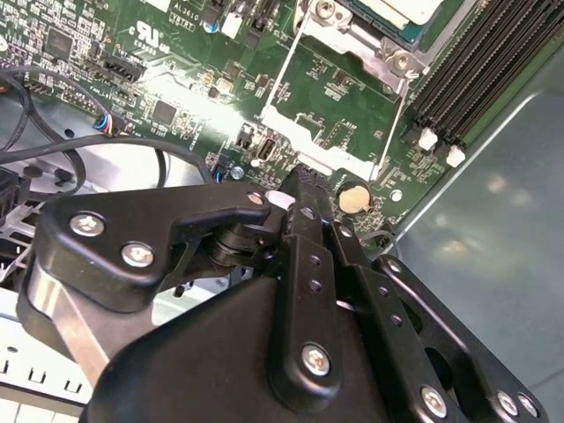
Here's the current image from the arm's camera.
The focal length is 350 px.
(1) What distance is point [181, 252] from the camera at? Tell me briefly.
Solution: Point [181, 252] has a depth from the camera of 3.8 in.
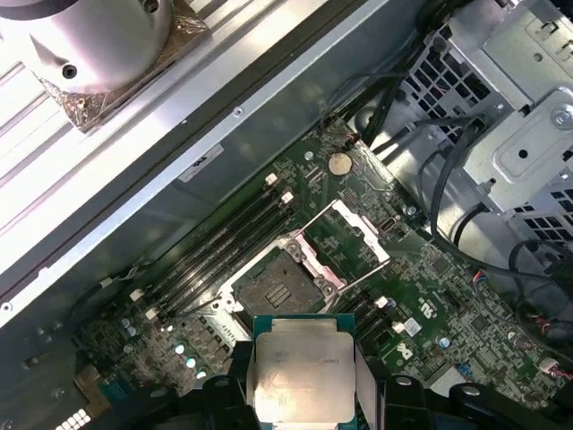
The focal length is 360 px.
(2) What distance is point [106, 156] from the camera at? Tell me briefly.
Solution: Point [106, 156] has a depth from the camera of 13.4 in.
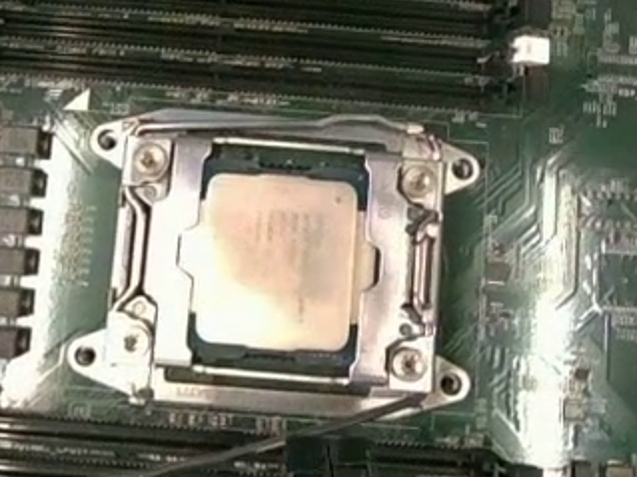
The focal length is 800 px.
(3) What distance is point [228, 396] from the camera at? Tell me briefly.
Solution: Point [228, 396] has a depth from the camera of 8.0 in.
